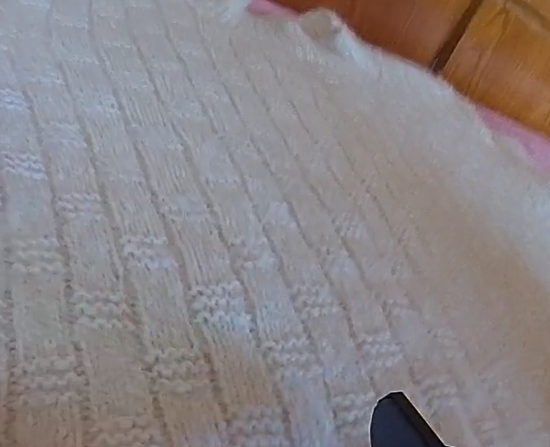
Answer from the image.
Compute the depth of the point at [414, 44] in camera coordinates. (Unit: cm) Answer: Depth: 56.2 cm.
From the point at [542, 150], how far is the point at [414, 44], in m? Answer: Around 0.203 m, point to point.
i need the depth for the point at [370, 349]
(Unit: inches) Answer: It's about 6.2 in away.
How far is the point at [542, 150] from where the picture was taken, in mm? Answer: Roughly 576 mm.
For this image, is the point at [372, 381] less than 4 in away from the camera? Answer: No
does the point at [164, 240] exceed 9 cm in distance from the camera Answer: Yes
